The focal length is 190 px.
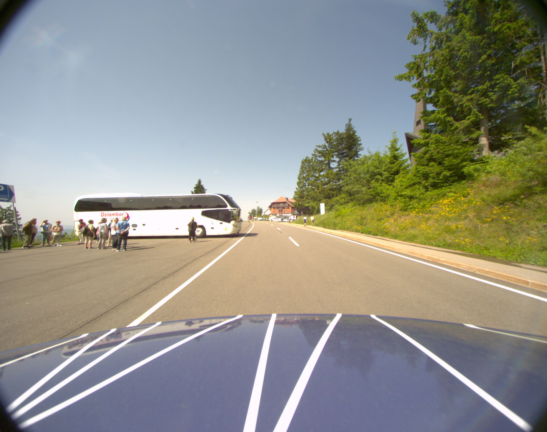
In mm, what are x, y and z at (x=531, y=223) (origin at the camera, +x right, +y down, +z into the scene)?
(9532, 203, 7139)

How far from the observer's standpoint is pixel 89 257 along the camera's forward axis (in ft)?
28.7

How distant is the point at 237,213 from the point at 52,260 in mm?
10806

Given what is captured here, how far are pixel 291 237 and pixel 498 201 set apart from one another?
35.9 feet

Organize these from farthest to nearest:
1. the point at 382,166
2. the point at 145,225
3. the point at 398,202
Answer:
1. the point at 382,166
2. the point at 398,202
3. the point at 145,225

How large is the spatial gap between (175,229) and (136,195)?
4466 millimetres

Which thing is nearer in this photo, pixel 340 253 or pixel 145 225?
pixel 340 253

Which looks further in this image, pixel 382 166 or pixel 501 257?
pixel 382 166

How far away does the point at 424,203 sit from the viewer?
1280 cm

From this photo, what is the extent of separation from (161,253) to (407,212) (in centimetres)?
1618

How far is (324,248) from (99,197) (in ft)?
56.5

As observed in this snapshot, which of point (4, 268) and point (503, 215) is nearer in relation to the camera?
point (4, 268)

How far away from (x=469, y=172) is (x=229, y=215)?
14966mm

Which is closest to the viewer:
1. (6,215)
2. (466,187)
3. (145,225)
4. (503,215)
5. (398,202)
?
(503,215)

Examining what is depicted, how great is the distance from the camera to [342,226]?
67.8 ft

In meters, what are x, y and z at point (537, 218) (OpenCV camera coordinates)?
(9.81, -0.01, 7.16)

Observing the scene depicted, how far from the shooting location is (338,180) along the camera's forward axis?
43.6m

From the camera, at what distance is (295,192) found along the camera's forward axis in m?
56.7

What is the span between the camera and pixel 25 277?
5.96 meters

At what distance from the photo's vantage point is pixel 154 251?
988cm

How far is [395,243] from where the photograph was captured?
10.9 m

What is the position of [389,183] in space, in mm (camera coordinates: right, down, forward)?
(11634, -3497, 19485)

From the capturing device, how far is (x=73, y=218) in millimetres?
14700
